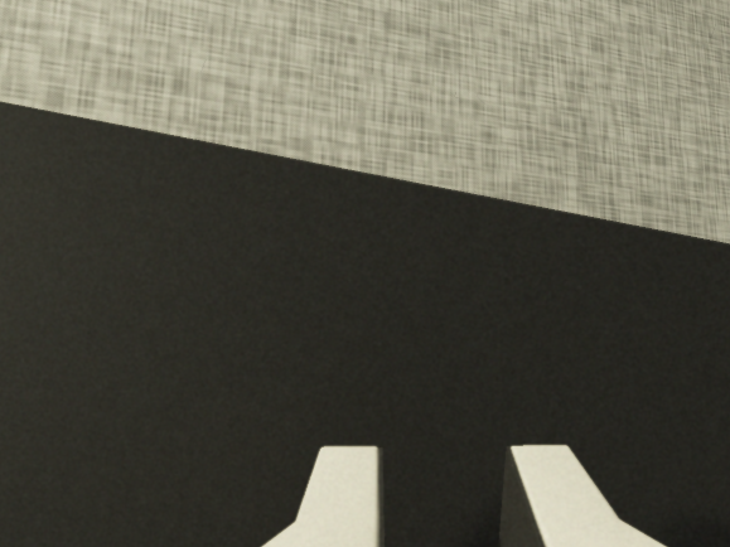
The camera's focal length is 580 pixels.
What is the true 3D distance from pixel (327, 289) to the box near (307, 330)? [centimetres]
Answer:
0.9 centimetres
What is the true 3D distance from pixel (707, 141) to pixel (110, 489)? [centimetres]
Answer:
27.0 centimetres
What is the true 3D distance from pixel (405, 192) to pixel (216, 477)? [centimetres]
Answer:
6.9 centimetres
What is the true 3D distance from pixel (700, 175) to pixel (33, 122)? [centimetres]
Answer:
25.6 centimetres
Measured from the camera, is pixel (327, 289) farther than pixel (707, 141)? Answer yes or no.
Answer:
No
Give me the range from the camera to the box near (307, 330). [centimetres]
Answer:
11.5 centimetres
